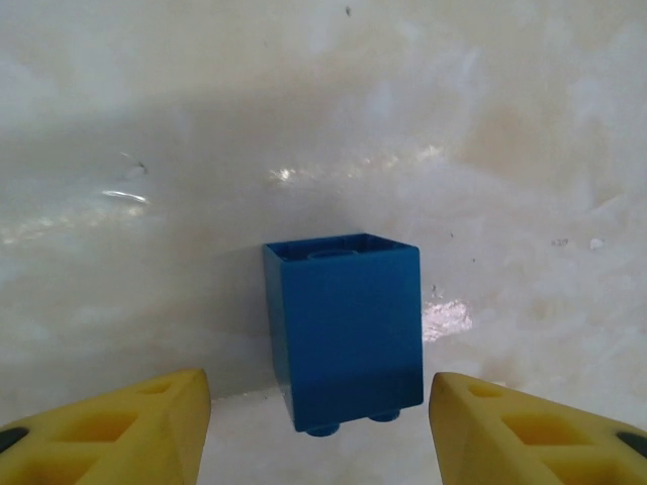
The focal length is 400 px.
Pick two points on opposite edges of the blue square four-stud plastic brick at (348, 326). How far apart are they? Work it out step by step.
Real size ≈ 4.9 cm
Edges: (339, 237), (358, 419)
Size in the image = √((358 - 339)² + (419 - 237)²) = 183 px
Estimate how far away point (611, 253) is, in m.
0.143
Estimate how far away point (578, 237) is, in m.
0.139
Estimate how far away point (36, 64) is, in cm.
9.2
